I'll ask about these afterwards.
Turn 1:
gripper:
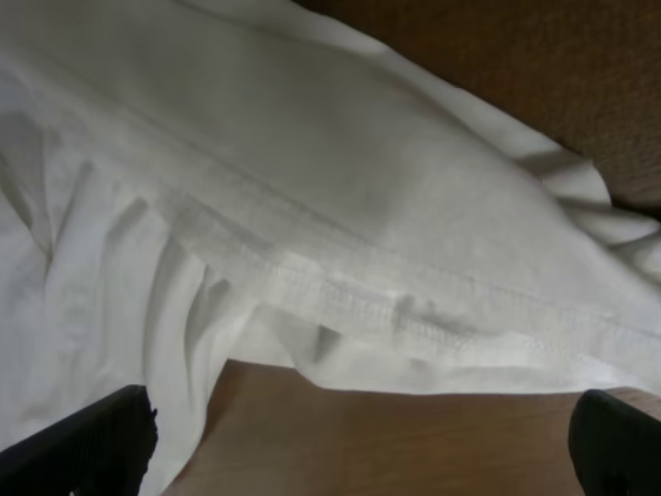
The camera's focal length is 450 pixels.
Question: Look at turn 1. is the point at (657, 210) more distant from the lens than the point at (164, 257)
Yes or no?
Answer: no

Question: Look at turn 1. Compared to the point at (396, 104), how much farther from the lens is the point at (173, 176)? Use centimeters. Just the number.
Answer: 3.2

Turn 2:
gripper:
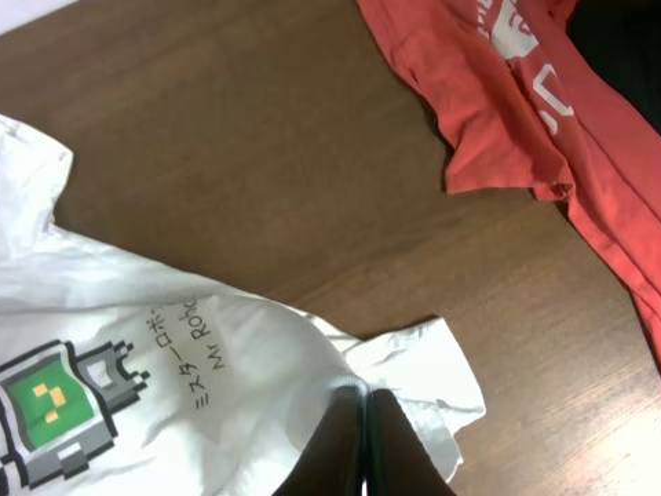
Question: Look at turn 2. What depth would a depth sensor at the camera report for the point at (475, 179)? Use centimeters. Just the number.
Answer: 41.2

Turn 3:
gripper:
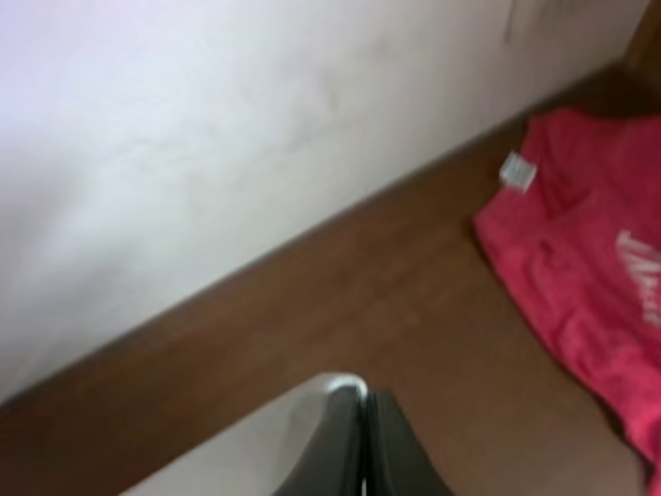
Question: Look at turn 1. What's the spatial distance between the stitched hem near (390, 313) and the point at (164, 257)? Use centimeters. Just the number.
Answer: 11.1

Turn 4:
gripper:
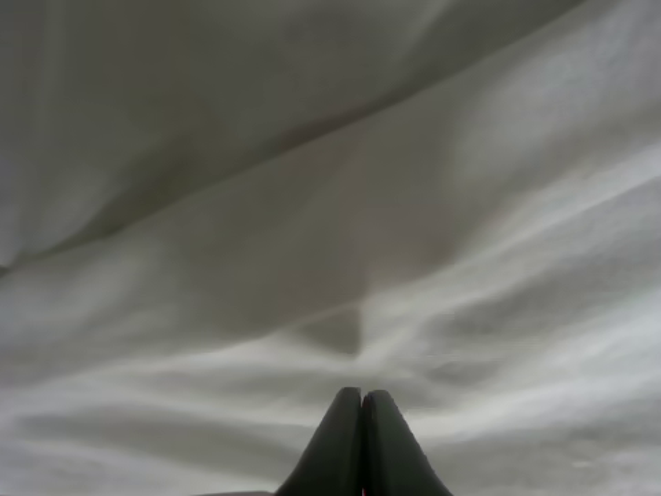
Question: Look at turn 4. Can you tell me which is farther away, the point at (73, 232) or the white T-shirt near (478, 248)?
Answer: point at (73, 232)

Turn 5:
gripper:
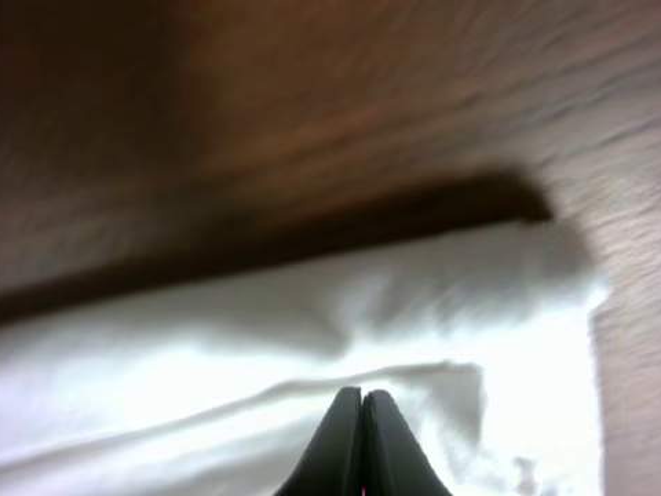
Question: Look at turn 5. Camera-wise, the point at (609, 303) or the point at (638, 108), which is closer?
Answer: point at (638, 108)

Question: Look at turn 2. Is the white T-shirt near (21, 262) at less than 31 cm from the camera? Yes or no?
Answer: no

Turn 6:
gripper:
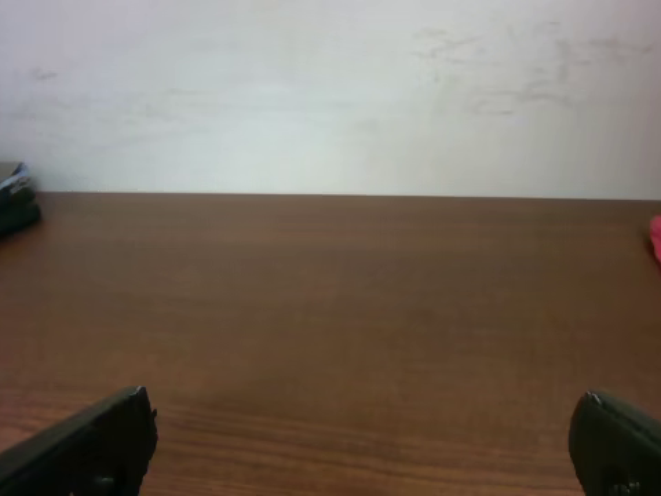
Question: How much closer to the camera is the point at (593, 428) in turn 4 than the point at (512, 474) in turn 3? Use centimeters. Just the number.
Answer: 25.4

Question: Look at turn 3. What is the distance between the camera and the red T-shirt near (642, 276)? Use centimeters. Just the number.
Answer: 40.4

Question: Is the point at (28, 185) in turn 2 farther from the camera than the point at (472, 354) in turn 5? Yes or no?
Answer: yes

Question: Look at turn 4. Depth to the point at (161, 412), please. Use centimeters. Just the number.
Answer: 16.8

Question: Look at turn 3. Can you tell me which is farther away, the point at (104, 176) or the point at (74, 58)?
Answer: point at (104, 176)

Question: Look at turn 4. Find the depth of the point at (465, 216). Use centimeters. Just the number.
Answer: 9.4

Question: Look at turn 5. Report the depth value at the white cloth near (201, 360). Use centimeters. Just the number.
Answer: 12.8

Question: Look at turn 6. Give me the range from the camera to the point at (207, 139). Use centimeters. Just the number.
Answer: 63.7

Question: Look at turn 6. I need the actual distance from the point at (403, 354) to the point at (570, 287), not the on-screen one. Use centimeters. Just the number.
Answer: 18.4

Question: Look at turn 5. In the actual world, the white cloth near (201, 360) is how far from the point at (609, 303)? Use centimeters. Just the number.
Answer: 11.5

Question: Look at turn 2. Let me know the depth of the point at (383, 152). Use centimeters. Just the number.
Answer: 43.4

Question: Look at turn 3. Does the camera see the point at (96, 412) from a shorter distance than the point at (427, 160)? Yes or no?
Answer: yes

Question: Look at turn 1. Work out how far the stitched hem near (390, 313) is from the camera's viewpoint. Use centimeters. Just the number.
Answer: 18.7

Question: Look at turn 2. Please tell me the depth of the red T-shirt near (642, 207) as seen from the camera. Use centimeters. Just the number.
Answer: 38.0

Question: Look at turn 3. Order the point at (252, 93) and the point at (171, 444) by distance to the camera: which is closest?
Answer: point at (252, 93)

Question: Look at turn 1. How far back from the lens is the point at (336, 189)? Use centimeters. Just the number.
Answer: 17.2

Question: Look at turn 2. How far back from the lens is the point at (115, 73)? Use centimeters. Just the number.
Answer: 48.2

